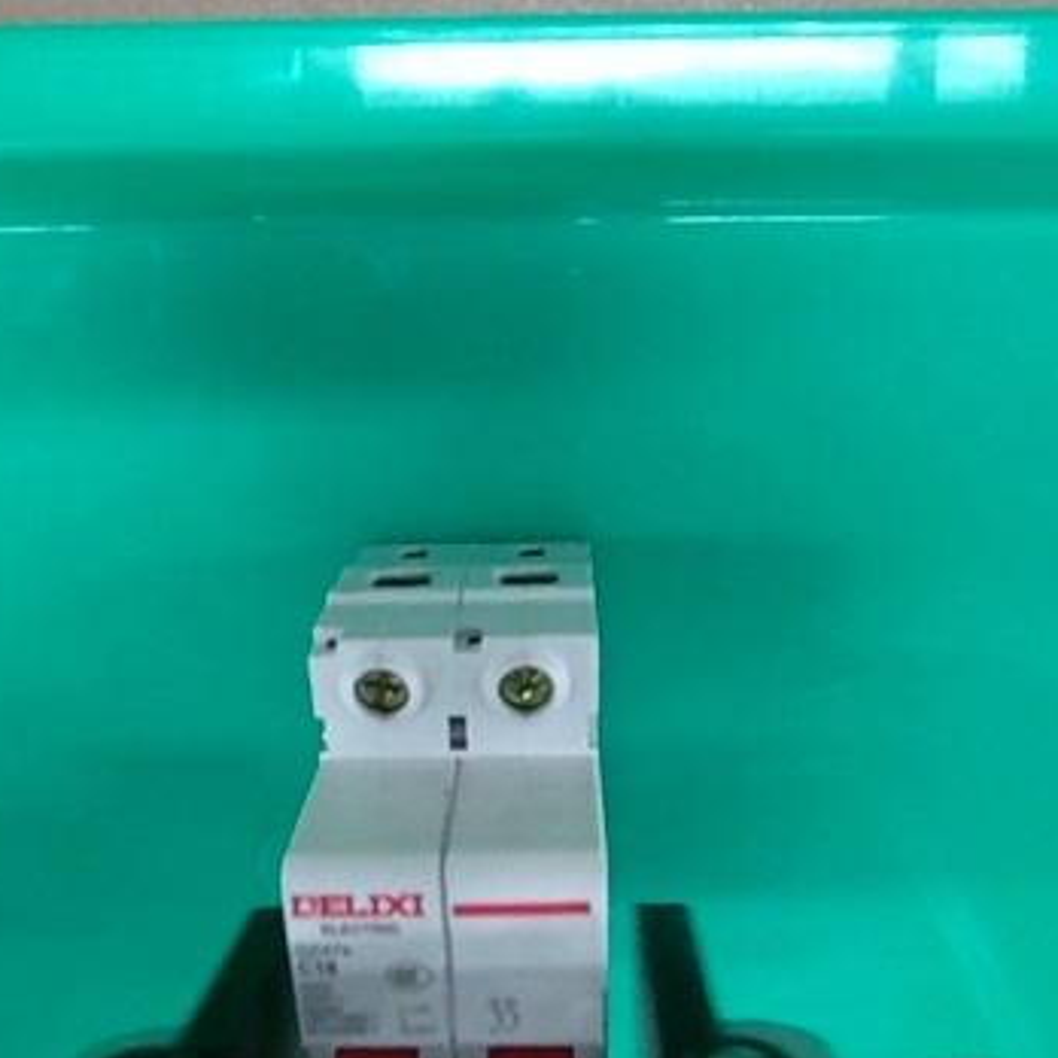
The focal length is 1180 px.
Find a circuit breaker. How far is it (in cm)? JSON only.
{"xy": [448, 852], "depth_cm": 13.1}
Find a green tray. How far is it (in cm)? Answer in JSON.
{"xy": [1007, 393], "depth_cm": 17.6}
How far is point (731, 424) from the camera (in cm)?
17.9
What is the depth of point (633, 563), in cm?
18.6
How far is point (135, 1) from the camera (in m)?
0.160
